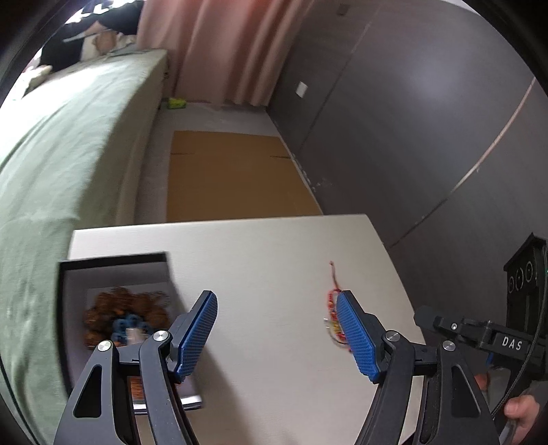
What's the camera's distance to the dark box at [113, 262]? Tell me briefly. 12.6 cm.
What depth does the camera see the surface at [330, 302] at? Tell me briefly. 23.1 cm from the camera.
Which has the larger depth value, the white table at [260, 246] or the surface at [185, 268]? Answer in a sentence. The white table at [260, 246] is farther.
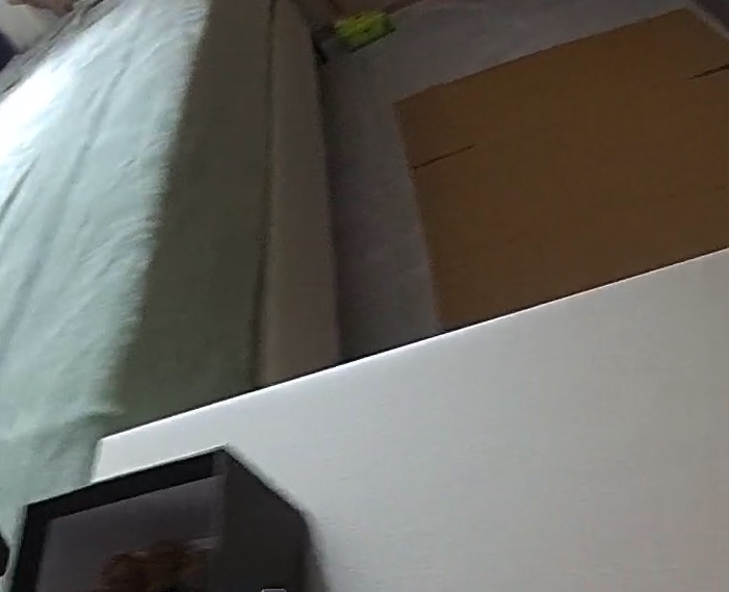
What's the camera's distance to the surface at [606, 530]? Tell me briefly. 18.7 cm.
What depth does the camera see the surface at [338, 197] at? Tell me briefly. 115.0 cm from the camera.
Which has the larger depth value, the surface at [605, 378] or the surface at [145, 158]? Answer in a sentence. The surface at [145, 158] is farther.
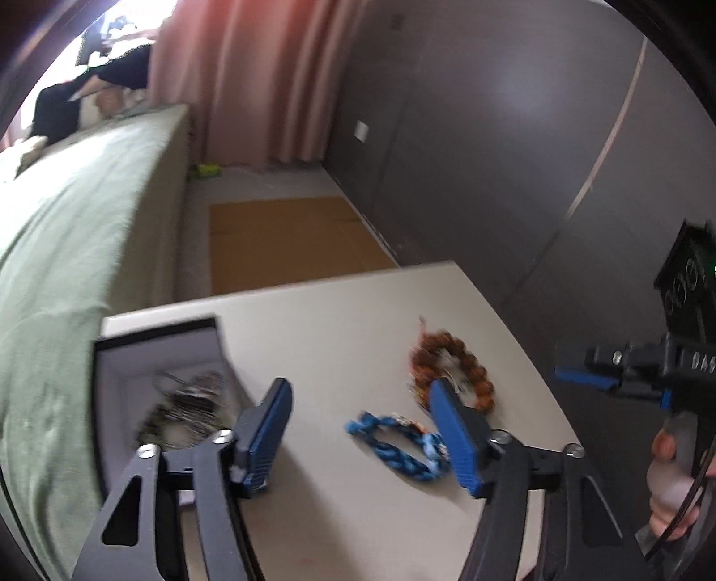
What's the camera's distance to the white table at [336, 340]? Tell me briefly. 24.7 cm.
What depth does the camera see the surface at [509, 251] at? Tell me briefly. 62.9 cm from the camera.
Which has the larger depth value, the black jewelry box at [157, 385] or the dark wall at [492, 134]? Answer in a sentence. The dark wall is farther.
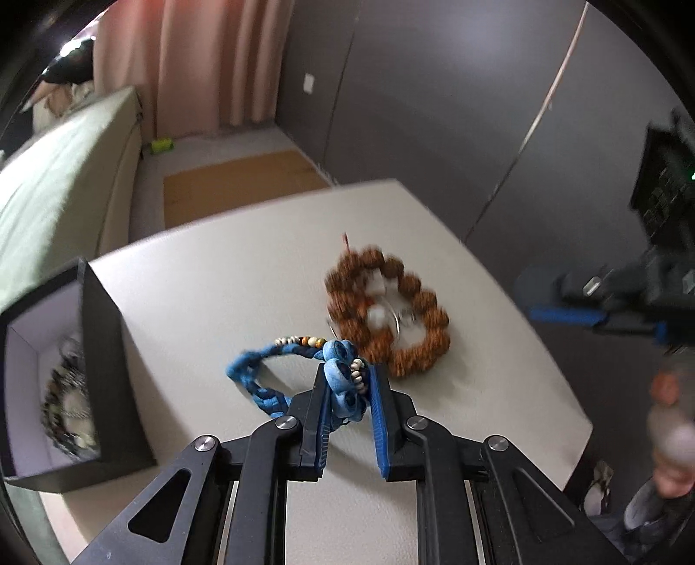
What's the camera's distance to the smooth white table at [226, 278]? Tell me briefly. 18.0 cm.
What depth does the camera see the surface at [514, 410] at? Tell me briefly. 16.7 cm from the camera.
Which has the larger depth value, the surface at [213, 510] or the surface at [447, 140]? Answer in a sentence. The surface at [447, 140] is farther.
